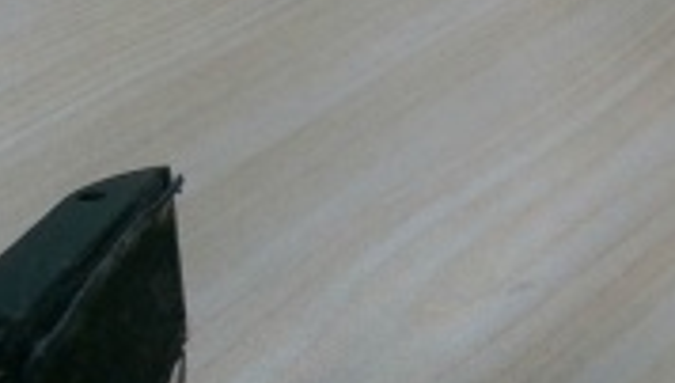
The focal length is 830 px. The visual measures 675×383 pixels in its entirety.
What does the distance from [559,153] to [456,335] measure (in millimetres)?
44

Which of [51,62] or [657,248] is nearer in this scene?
[657,248]

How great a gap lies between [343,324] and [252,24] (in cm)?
7.1

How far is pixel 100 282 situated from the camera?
79mm

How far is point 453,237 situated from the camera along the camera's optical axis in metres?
0.147

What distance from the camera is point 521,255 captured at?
0.145 meters

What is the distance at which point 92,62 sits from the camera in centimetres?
16.9

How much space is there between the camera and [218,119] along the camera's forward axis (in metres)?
0.161

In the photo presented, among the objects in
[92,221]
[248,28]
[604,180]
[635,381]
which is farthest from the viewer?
[248,28]

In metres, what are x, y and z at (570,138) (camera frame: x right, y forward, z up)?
(0.047, 0.159, 0.011)

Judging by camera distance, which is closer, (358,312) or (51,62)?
(358,312)

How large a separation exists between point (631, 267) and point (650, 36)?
60 mm

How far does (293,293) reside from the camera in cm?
14.1

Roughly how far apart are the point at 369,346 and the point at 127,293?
59mm

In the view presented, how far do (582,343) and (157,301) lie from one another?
75 millimetres

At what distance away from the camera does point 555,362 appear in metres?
0.134

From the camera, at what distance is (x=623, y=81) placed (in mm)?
168

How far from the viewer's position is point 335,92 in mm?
165

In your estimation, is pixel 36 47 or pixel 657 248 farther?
pixel 36 47

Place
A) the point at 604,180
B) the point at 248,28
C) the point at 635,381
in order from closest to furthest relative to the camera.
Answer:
the point at 635,381 → the point at 604,180 → the point at 248,28

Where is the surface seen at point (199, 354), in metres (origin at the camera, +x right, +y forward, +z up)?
(-0.021, 0.135, -0.026)

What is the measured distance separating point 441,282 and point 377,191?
22mm

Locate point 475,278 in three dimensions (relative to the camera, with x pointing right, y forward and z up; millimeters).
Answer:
(24, 142, -15)
